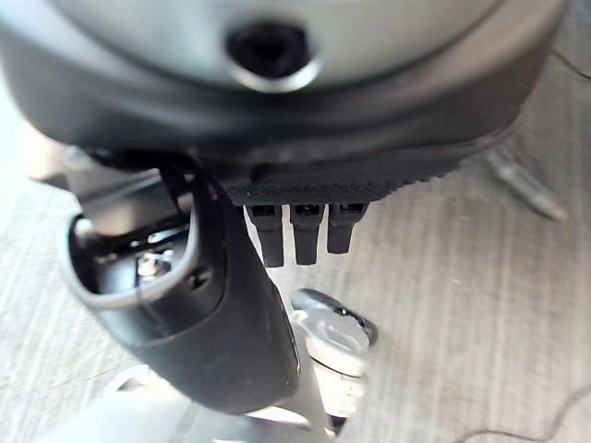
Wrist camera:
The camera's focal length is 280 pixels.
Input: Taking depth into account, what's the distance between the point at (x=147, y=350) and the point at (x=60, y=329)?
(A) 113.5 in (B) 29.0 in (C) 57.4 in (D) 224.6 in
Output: (B) 29.0 in
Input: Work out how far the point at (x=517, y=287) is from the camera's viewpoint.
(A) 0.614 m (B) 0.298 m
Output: (A) 0.614 m
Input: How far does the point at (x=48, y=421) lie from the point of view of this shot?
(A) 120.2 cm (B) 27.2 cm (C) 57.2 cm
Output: (C) 57.2 cm
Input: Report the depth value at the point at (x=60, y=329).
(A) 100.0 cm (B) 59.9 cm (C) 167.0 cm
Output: (B) 59.9 cm
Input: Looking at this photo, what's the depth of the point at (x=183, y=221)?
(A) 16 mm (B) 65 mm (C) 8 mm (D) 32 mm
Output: (B) 65 mm
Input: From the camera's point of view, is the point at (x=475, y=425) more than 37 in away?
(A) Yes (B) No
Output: (B) No
